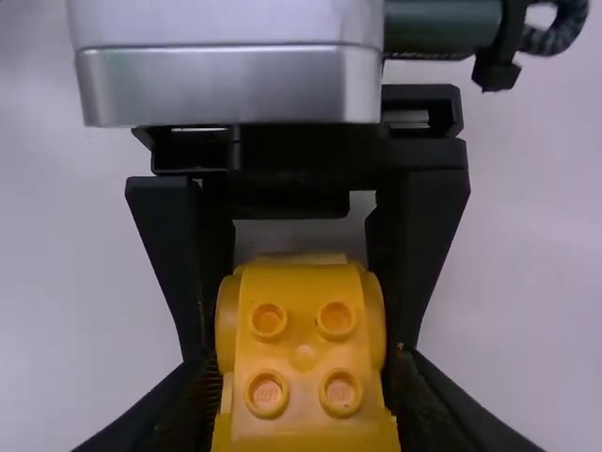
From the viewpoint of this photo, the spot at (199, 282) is 10.6 cm away.
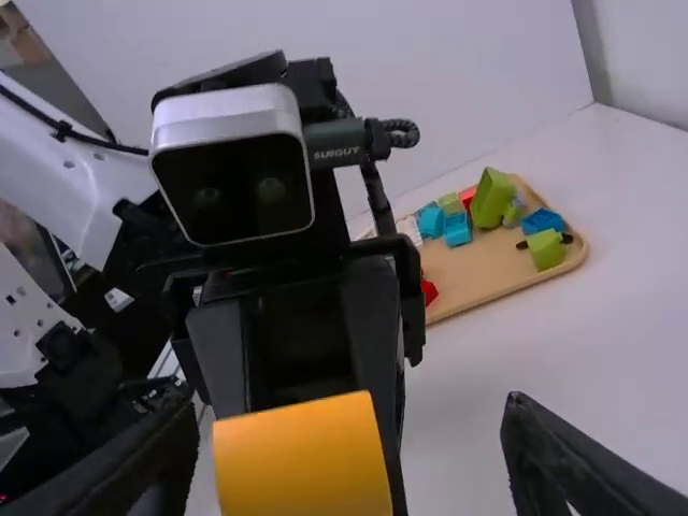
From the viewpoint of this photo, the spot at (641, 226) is 42.9 cm away.
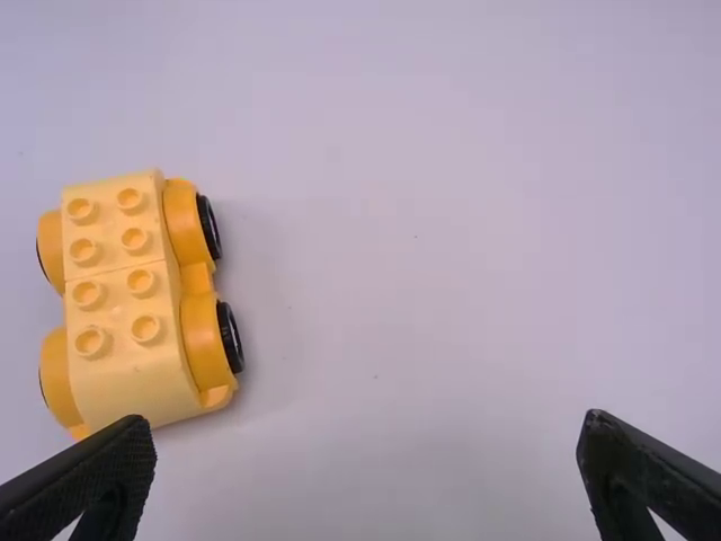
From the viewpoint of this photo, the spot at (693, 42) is 28.2 cm away.
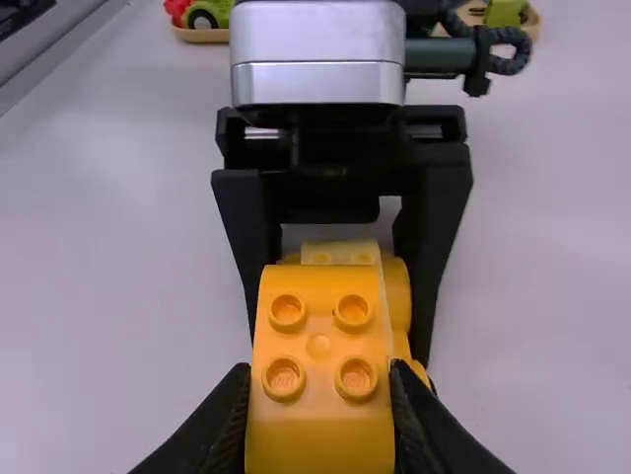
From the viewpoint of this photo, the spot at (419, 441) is 6.4 cm away.
